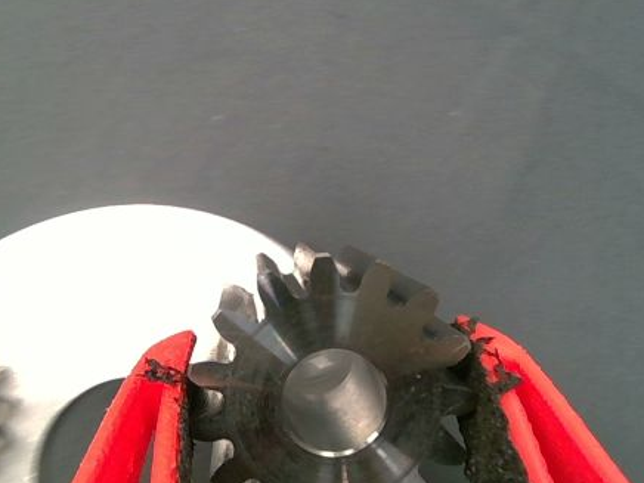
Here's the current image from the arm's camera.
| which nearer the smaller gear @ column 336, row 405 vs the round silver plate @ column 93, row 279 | the smaller gear |
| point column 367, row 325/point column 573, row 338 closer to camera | point column 367, row 325 |
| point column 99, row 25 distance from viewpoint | 14.9 cm |
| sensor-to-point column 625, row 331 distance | 18.4 cm |
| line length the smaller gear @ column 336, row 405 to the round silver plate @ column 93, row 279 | 9.0 cm |
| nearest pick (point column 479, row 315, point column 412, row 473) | point column 412, row 473 |
